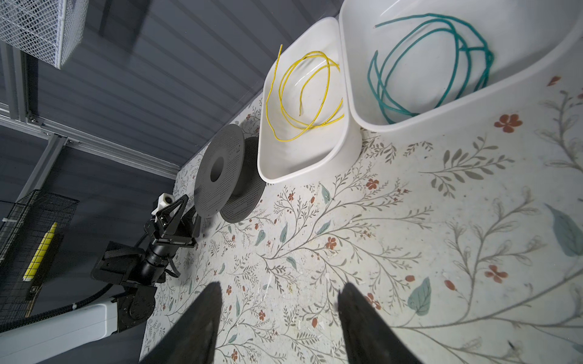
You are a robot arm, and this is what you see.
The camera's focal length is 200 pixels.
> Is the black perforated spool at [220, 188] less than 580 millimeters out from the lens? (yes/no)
Yes.
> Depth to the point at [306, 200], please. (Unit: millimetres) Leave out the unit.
328
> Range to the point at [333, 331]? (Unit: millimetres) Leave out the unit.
239
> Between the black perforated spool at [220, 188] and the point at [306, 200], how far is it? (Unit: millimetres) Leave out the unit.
178
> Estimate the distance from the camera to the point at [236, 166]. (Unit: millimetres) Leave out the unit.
383
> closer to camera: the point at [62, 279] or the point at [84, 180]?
point at [62, 279]
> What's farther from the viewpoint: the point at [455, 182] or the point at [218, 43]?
point at [218, 43]
